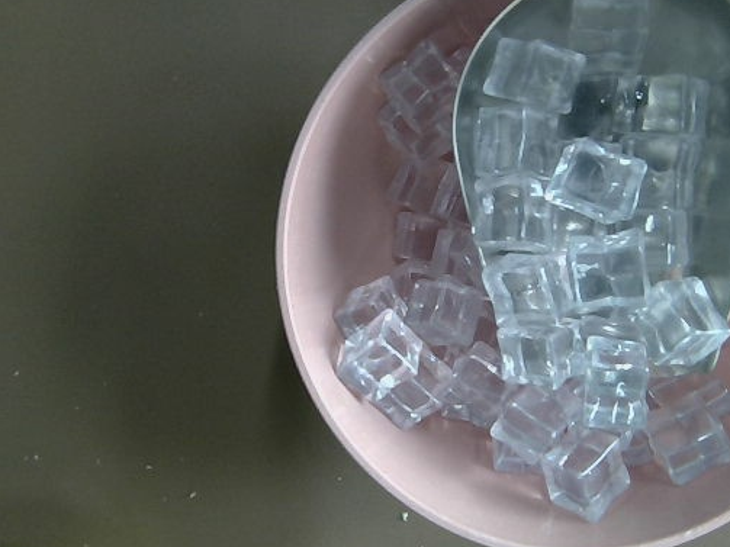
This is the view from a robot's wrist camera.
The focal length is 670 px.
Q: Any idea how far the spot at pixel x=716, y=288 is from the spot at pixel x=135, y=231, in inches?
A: 9.6 in.
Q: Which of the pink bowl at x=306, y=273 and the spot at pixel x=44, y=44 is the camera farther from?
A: The spot at pixel x=44, y=44.
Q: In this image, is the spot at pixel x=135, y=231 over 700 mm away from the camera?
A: No.
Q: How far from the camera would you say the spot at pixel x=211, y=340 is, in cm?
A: 31.7 cm.
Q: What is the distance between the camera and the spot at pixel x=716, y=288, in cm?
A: 22.6 cm.
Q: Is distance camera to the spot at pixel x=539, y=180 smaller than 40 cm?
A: Yes.
